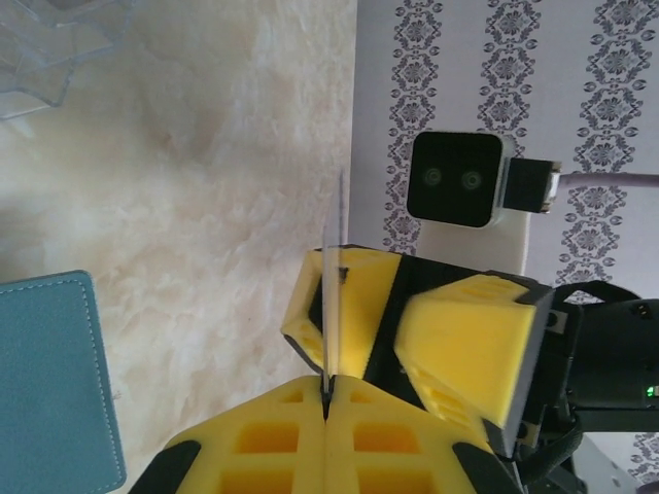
How far into the scene is pixel (289, 294), counting from the camera?
Answer:
44 cm
Compute the depth of pixel (129, 366) in camera coordinates.
Answer:
24 cm
Compute the depth difference, pixel (589, 24) minus pixel (61, 284).
Answer:
37 cm
In this picture, how far from the camera is pixel (489, 72)?
Answer:
57 cm
